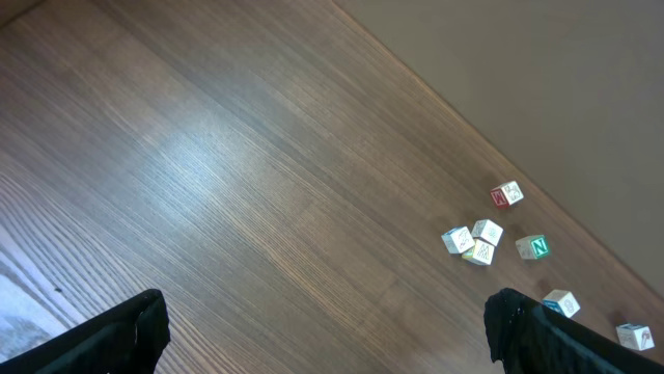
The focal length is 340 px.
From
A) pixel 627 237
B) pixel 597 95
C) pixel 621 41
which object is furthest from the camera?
pixel 627 237

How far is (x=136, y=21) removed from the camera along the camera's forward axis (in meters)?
0.495

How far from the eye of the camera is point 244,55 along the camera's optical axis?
518 millimetres

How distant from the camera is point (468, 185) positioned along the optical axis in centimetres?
54.9

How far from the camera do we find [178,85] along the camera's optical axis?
0.486m

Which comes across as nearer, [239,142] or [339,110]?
[239,142]

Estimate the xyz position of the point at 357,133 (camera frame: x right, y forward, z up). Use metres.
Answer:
(0.037, 0.528, 0.085)

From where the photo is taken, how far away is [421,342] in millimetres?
475

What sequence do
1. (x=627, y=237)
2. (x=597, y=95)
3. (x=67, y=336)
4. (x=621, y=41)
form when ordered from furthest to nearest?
(x=627, y=237), (x=597, y=95), (x=621, y=41), (x=67, y=336)

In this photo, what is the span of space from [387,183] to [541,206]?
27.8cm

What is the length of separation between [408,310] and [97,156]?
475 millimetres

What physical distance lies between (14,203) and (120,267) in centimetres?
15.1

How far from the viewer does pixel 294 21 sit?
1.806ft

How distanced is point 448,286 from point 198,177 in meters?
0.395

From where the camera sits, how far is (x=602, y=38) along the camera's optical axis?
1.241 feet

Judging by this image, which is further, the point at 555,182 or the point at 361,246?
the point at 555,182

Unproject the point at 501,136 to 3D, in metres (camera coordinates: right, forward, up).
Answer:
(0.280, 0.559, 0.086)

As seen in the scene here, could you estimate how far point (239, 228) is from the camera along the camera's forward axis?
1.505 feet

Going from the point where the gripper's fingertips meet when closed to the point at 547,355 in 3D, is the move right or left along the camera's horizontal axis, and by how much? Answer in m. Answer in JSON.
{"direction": "right", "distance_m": 0.048}

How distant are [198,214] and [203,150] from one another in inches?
3.59

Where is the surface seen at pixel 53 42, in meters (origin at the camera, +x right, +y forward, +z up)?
(-0.390, 0.463, 0.203)

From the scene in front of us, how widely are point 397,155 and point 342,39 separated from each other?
0.706 feet

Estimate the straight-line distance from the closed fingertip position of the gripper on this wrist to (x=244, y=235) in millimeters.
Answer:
384

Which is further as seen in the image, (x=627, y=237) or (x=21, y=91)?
(x=627, y=237)

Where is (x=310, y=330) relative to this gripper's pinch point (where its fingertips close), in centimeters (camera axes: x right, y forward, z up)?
(-3.0, 35.3, -15.7)

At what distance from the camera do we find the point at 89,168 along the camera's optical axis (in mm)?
437

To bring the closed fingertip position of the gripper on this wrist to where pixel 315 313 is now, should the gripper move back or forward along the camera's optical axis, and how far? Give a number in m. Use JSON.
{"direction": "forward", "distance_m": 0.360}
